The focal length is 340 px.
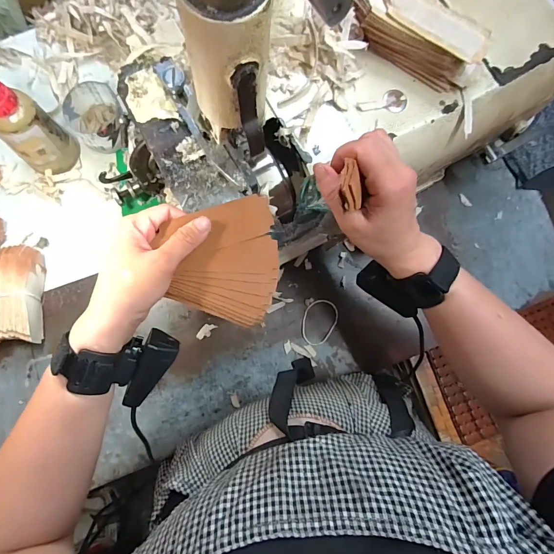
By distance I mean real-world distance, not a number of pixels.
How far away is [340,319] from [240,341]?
13.7cm

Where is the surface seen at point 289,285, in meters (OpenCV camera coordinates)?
(0.016, 0.012, 0.462)

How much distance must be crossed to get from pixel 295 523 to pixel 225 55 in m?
0.259

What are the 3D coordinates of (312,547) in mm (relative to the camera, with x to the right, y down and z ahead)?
(18, 143, 174)

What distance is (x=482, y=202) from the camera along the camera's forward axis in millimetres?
492

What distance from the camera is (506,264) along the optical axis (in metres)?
0.487

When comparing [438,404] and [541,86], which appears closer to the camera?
[541,86]

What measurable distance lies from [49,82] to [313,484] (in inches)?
22.81

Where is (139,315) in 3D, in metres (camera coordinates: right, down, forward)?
(-0.111, 0.031, 0.266)

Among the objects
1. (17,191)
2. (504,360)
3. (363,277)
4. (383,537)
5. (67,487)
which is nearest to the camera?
(383,537)

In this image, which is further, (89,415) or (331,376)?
(331,376)

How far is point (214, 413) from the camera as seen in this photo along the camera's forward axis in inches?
16.75

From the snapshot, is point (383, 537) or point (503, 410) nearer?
point (383, 537)

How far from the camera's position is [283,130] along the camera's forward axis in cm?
33.7

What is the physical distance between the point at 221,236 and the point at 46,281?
0.937 ft

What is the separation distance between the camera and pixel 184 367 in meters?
0.429

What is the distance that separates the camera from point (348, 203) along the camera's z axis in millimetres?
270

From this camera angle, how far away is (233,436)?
31.7 cm

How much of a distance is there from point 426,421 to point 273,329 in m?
0.393

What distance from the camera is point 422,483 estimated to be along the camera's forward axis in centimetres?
19.9

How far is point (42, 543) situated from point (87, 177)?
1.327 feet

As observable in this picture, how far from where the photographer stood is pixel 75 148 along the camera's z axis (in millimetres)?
448

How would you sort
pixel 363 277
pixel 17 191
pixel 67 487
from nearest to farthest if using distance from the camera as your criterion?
pixel 67 487 → pixel 363 277 → pixel 17 191
